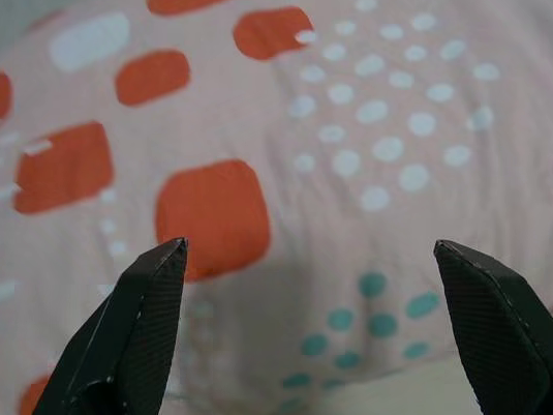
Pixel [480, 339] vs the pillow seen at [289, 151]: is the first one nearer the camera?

yes

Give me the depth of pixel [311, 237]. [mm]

about 201 mm

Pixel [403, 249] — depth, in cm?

about 20.2 cm

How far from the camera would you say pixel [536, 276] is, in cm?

about 20.5 cm

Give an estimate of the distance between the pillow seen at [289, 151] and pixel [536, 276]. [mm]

about 137 mm

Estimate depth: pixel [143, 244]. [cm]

about 19.9 cm

